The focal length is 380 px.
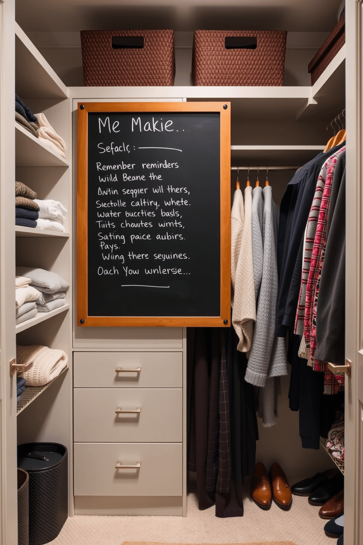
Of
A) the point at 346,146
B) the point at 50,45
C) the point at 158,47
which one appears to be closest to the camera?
the point at 346,146

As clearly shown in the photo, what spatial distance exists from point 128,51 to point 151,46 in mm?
112

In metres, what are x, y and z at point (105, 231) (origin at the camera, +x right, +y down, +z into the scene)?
(-0.35, -0.19, 1.78)

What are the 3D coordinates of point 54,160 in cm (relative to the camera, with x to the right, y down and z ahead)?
(-56, -49, 167)

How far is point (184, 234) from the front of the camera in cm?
178

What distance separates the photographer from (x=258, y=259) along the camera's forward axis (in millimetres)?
1774

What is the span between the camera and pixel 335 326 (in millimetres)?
1134

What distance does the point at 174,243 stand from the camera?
177 centimetres

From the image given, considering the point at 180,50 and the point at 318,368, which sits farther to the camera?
the point at 180,50

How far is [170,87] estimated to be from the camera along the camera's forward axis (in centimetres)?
176

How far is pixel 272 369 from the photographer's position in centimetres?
178

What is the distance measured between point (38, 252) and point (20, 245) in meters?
0.10

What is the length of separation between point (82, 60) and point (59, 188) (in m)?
0.78

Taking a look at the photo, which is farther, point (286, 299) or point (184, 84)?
point (184, 84)

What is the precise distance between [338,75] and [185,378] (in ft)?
4.79

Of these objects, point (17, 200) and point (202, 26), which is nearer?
point (17, 200)

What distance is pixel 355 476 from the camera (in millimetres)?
1052

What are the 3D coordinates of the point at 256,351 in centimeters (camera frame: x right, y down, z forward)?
(35, 36, 174)

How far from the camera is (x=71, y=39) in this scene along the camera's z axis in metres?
2.05

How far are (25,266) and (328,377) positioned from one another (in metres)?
1.44

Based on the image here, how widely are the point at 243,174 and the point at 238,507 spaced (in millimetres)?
1708

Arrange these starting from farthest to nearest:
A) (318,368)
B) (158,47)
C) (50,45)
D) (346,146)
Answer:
1. (50,45)
2. (158,47)
3. (318,368)
4. (346,146)

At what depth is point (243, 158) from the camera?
205cm
